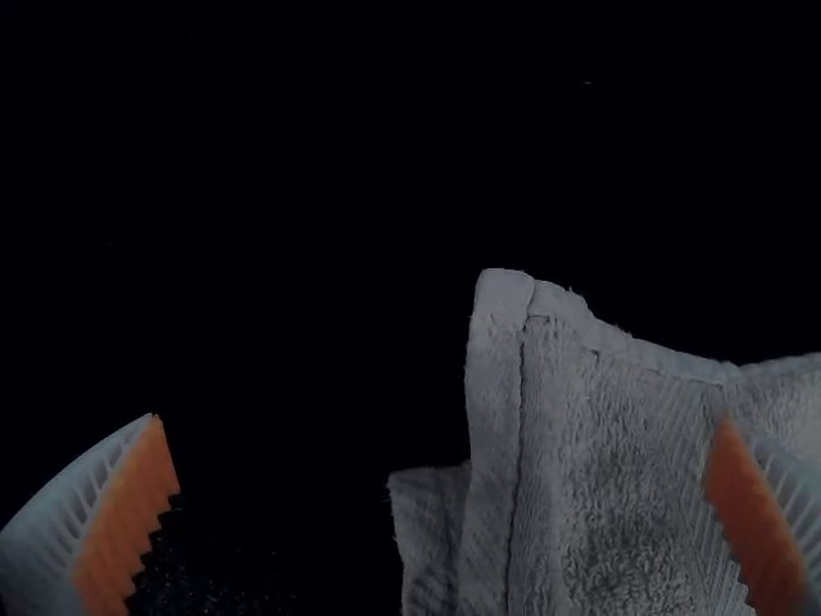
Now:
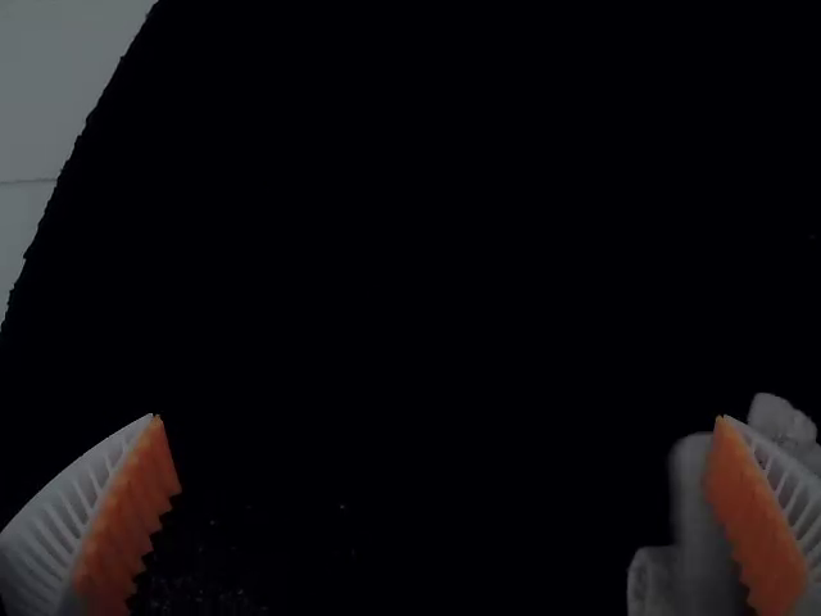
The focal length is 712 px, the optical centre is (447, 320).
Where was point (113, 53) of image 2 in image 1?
out of view
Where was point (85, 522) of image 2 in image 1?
on the gripper
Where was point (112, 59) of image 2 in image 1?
out of view
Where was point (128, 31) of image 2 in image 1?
out of view
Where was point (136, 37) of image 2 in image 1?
out of view
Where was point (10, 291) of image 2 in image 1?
out of view
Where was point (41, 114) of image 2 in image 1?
out of view
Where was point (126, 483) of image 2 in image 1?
on the gripper
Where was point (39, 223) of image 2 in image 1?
out of view
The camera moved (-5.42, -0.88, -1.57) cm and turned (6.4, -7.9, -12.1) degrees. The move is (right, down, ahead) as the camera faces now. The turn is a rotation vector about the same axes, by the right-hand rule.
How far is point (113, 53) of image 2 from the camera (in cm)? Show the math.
In image 1: out of view, so can't triangulate
Depth ≈ 31.1 cm
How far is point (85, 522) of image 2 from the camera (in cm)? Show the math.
In image 1: it moves with the camera, so can't triangulate
Depth ≈ 8.2 cm
